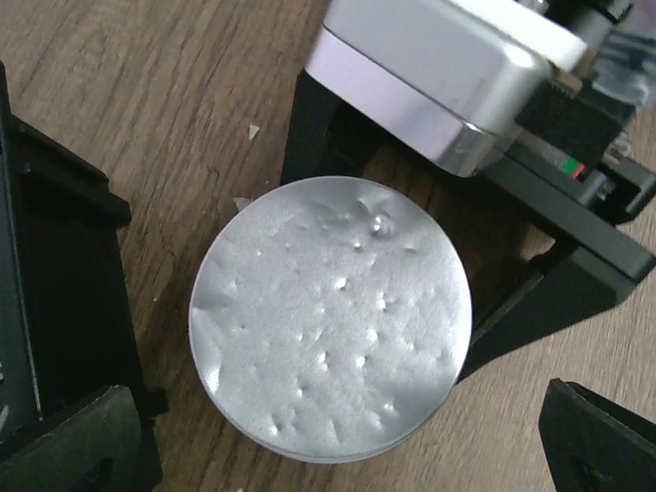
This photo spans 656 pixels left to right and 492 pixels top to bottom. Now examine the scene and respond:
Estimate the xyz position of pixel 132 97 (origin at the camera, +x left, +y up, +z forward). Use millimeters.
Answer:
(102, 78, 230)

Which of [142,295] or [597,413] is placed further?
[142,295]

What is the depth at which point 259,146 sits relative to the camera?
8.50 inches

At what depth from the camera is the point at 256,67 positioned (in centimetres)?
22.6

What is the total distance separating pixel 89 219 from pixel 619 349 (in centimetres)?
23.0

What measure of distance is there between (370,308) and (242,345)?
0.039 m

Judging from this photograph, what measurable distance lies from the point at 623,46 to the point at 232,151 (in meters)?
0.162

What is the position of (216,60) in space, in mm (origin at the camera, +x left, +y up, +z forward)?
(58, 97, 230)

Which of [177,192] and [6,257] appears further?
[177,192]

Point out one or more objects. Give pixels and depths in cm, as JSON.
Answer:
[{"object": "tin", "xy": [329, 316], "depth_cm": 12.7}]

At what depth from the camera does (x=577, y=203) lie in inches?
5.30

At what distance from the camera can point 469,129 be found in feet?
0.335

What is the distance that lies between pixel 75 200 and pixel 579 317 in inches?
7.27

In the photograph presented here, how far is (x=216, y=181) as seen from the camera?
214 millimetres

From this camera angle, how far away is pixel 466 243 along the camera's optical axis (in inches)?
7.65

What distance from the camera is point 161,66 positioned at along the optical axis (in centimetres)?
23.3

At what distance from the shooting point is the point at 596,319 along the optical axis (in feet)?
0.596

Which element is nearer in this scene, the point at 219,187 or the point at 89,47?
the point at 219,187
